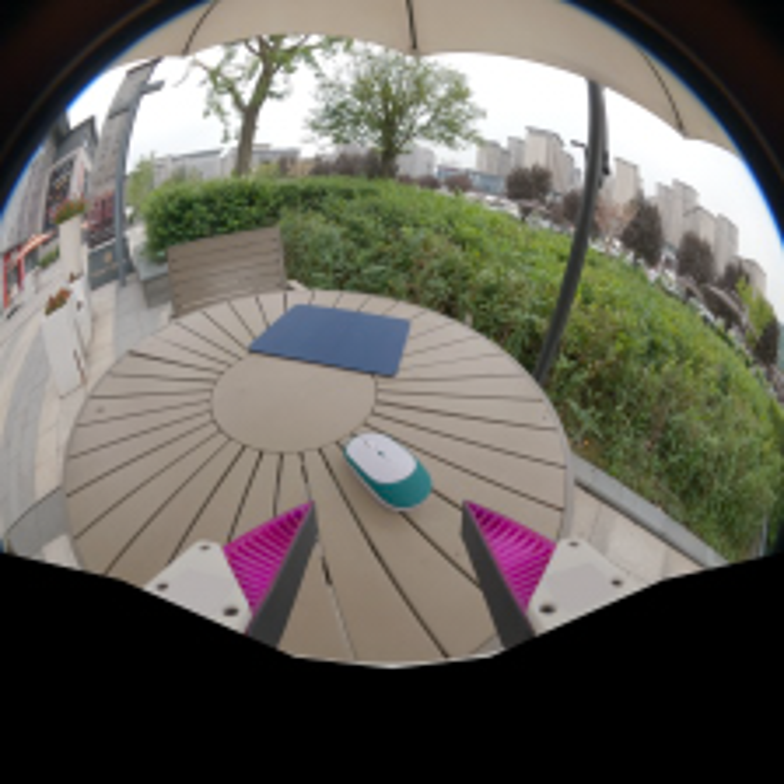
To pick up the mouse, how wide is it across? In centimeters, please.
about 5.0 centimetres
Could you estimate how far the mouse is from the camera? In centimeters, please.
about 29.0 centimetres
